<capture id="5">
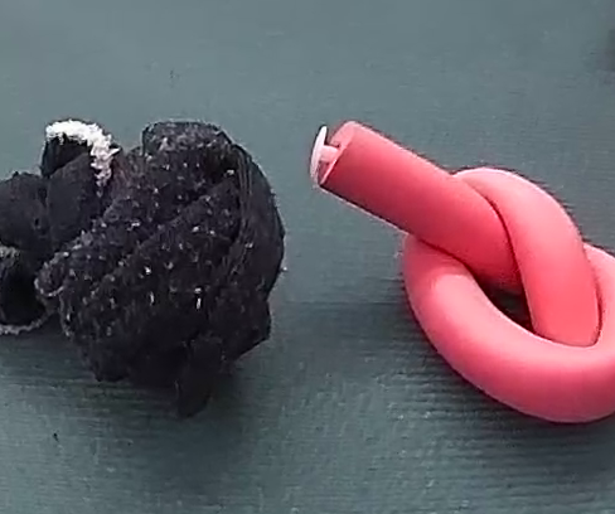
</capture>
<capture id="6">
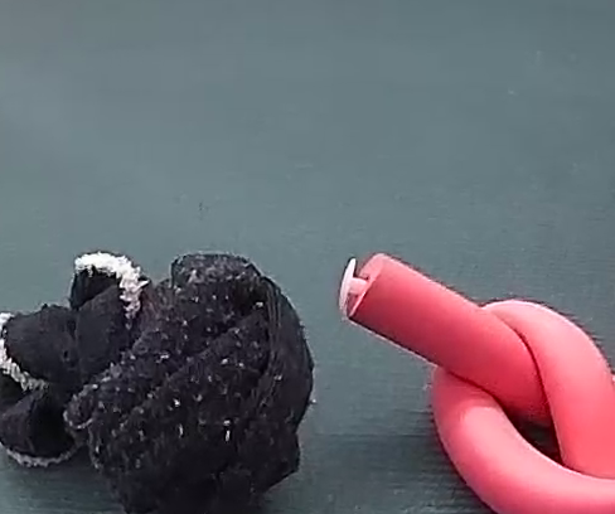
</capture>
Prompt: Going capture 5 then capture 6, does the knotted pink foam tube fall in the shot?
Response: yes

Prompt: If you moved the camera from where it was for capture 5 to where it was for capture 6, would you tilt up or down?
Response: up

